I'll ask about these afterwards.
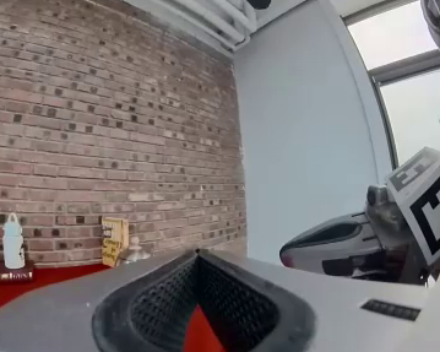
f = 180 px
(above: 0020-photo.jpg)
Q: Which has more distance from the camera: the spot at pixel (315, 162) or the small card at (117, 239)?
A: The spot at pixel (315, 162) sits farther back.
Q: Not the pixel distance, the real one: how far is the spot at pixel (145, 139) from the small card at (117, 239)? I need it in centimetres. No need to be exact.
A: roughly 59 cm
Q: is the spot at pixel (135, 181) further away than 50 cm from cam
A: Yep
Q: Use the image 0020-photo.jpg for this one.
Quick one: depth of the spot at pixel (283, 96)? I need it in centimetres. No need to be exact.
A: The depth is 144 cm.
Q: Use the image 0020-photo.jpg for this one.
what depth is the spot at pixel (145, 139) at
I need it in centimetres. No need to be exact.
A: It's roughly 102 cm from the lens.
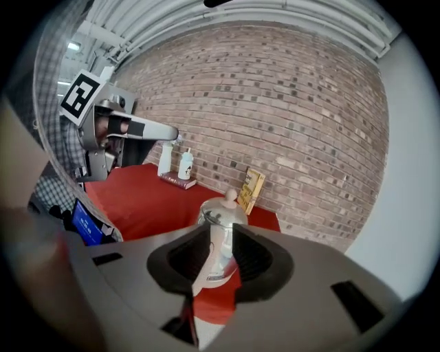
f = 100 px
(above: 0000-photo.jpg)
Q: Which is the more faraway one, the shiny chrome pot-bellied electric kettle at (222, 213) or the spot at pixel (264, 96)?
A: Probably the spot at pixel (264, 96).
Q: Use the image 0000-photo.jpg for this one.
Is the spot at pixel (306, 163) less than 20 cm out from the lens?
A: Nope
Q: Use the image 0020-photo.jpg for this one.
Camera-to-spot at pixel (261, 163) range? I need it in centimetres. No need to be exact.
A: Around 159 cm.
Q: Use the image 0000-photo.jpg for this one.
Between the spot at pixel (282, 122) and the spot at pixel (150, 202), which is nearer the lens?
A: The spot at pixel (150, 202) is closer to the camera.
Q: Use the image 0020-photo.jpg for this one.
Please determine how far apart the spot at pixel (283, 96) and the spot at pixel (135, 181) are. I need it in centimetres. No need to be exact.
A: ~131 cm
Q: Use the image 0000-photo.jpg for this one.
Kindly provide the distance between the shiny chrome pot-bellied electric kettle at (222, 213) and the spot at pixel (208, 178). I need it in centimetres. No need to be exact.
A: About 59 cm apart.
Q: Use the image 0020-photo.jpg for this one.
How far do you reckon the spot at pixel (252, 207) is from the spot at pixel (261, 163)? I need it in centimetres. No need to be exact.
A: About 39 cm, straight-line.
